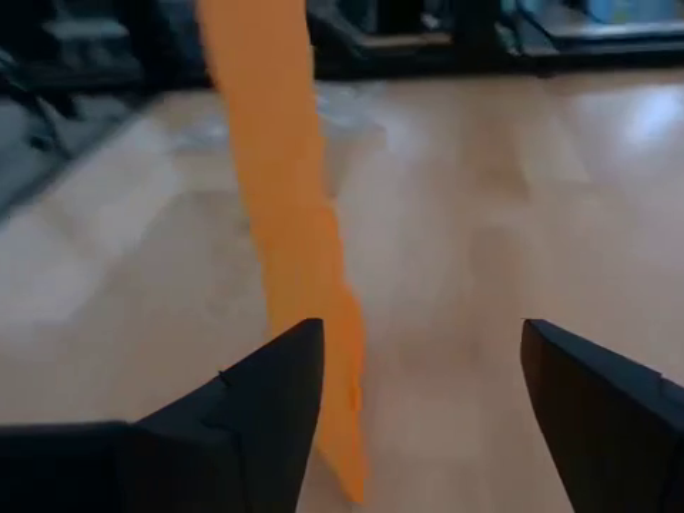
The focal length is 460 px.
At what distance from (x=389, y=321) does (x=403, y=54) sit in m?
0.37

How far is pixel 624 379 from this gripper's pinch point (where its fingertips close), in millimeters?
46

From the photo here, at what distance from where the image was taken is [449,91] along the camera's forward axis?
464 millimetres

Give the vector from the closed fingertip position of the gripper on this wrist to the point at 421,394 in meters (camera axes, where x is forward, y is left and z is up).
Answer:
(0.083, -0.014, -0.039)

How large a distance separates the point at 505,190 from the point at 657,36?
0.35 m

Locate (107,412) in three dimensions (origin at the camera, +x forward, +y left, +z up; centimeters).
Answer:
(20.8, 10.1, -6.8)

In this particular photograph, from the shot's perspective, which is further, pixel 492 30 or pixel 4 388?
pixel 492 30

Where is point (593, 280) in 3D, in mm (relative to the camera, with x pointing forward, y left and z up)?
(229, -130, -12)

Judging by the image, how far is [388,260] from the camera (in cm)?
26.4

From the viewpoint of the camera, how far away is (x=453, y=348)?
0.21 metres

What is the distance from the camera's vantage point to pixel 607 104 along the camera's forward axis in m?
0.40

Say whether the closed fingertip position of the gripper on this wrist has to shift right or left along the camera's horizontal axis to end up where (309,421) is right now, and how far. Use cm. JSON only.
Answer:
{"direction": "left", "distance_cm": 2.6}

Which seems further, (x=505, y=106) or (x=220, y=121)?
(x=220, y=121)

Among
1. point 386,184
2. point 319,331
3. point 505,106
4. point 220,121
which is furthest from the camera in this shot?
point 220,121

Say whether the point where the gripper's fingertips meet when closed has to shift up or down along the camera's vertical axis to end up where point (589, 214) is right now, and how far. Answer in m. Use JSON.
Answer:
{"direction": "up", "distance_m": 0.045}

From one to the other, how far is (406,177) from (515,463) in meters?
0.22

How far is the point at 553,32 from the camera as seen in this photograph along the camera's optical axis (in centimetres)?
49.3

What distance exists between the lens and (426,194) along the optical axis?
0.32 meters

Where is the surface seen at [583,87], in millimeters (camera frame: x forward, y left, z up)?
(435, -237, 166)

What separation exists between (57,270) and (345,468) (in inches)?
9.21

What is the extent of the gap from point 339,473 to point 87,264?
8.78 inches

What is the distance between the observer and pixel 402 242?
0.28m

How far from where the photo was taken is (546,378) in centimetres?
8.9

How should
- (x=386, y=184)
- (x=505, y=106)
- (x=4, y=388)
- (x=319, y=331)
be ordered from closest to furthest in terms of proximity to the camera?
1. (x=319, y=331)
2. (x=4, y=388)
3. (x=386, y=184)
4. (x=505, y=106)

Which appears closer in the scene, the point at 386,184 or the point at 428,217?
the point at 428,217

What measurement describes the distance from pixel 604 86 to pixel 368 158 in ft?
0.85

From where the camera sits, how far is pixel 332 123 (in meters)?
0.43
